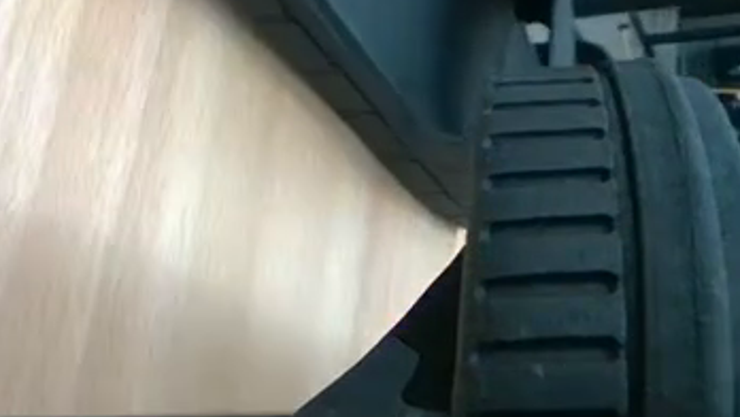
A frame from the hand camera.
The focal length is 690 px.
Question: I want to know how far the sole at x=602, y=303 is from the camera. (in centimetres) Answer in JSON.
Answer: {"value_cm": 6.4}

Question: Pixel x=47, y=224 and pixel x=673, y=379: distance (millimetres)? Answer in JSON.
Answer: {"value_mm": 120}

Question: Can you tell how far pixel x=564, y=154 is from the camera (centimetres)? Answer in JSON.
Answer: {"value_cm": 7.5}

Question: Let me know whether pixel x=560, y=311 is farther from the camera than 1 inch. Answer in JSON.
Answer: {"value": true}

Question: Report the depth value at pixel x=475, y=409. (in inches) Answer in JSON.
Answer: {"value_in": 2.4}

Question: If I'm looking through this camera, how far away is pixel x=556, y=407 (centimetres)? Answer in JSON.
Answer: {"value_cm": 6.0}

